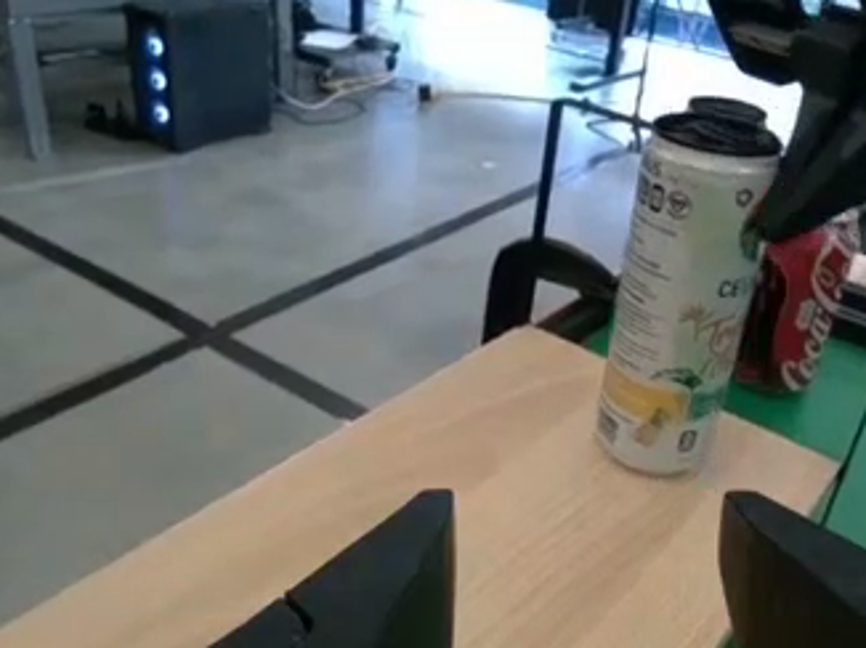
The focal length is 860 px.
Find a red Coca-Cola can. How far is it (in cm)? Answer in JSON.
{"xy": [806, 264], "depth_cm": 54.1}
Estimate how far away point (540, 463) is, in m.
0.422
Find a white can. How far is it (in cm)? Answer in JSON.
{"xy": [710, 158], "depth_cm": 35.1}
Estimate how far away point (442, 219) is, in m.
2.811
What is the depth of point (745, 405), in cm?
57.8
